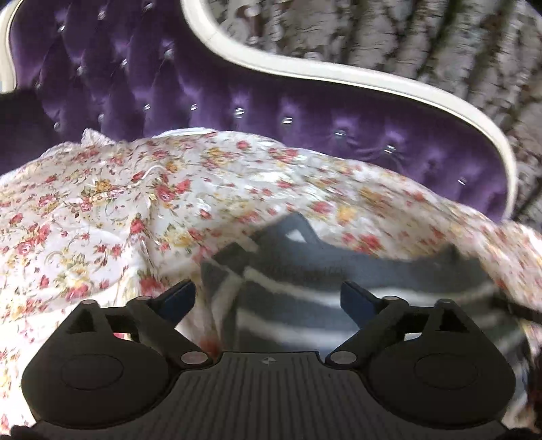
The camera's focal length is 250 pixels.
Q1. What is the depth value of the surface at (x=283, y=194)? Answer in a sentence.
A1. I'd say 332 mm.

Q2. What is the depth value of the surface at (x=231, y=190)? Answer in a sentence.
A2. I'd say 323 mm.

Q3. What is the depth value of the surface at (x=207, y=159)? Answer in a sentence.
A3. I'd say 368 mm.

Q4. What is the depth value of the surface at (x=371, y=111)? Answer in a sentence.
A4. I'd say 391 mm.

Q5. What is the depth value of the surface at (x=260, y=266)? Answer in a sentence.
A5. I'd say 213 mm.

